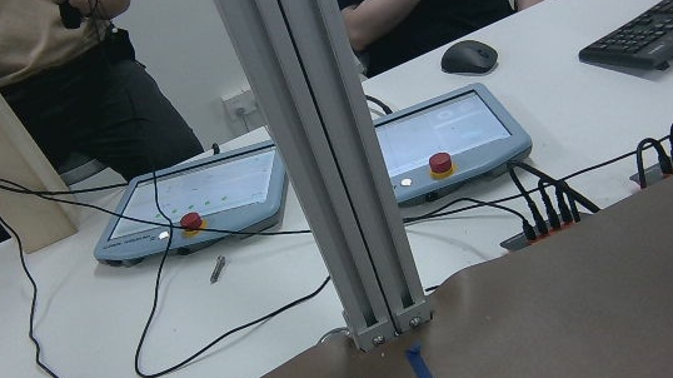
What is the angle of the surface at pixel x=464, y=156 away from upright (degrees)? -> 86
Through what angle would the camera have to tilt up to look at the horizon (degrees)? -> 33
